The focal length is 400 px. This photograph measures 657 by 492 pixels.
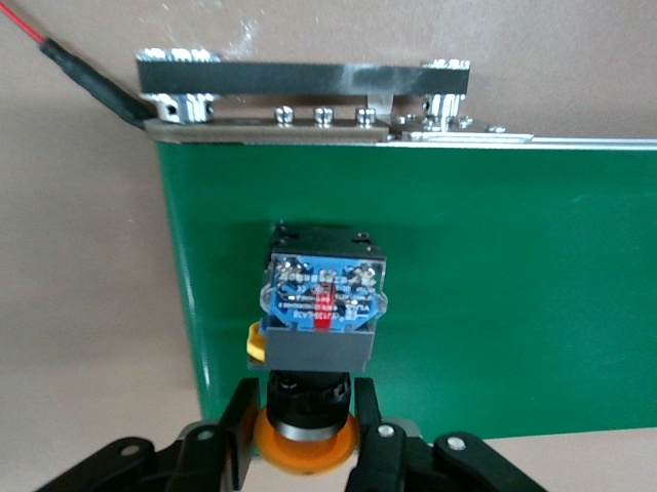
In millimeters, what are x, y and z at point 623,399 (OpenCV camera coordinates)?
(148, 76, 200)

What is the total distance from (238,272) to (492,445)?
0.893 feet

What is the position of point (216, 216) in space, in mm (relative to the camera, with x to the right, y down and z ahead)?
(-42, -12, 144)

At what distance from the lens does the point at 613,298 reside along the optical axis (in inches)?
6.87

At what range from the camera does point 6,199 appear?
0.654ft

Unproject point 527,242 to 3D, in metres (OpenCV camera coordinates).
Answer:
(0.078, -0.003, 0.159)

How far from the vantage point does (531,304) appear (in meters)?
0.171

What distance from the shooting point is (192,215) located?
143mm

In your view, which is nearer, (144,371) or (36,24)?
(36,24)

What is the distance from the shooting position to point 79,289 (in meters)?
0.225

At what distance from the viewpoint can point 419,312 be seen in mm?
168

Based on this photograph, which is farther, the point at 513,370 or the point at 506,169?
the point at 513,370

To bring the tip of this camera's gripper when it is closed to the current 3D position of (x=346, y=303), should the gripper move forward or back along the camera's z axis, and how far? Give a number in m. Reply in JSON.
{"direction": "back", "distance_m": 0.048}

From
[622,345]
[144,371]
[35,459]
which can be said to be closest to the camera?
[622,345]

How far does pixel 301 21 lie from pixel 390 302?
132 mm

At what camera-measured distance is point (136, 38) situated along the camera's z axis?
0.576 feet

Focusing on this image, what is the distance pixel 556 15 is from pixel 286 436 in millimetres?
219

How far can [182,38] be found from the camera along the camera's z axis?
6.98 inches

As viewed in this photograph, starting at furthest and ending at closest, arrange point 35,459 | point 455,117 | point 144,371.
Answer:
1. point 35,459
2. point 144,371
3. point 455,117

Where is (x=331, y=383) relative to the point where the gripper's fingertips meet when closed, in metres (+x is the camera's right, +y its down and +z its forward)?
(0.010, -0.020, -0.037)

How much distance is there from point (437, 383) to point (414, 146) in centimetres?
11.1

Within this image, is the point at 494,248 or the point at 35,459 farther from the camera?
the point at 35,459

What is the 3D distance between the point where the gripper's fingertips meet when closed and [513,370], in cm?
9.8

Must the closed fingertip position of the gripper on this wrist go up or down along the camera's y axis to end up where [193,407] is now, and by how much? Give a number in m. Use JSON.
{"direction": "down", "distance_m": 0.045}

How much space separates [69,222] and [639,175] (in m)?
0.263

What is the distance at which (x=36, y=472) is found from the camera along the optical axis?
0.919ft

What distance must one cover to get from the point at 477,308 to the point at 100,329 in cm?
21.4
